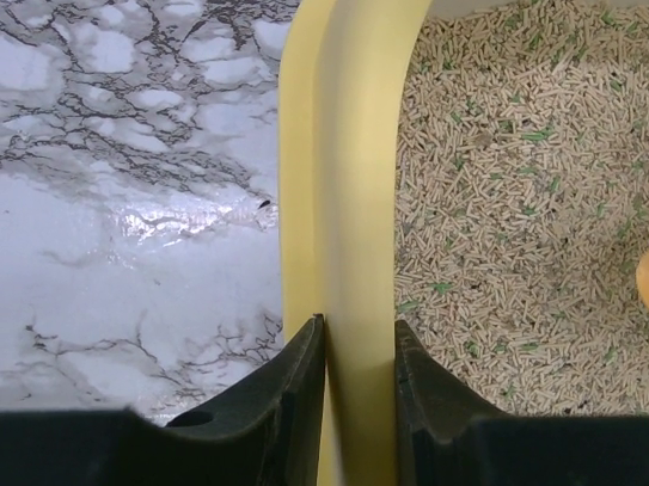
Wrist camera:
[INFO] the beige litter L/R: Right
